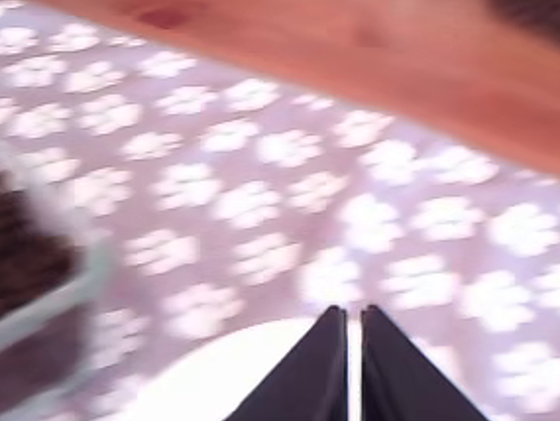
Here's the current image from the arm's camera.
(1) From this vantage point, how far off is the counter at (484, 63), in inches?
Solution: 22.0in.
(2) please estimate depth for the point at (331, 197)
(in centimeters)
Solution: 46.2cm.
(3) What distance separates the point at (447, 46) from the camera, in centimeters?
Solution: 57.8cm.
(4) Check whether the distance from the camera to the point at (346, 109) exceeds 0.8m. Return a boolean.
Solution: False
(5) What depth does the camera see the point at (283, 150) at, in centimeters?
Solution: 49.8cm.
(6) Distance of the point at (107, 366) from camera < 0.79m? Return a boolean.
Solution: True
